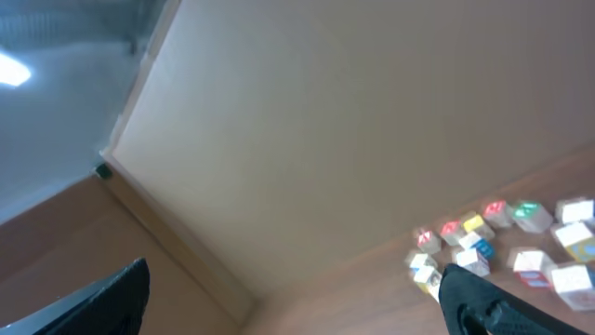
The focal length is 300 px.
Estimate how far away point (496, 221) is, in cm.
47.8
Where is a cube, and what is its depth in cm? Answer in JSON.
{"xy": [532, 217], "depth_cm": 42.2}
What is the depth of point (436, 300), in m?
0.44
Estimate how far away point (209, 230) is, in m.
1.05
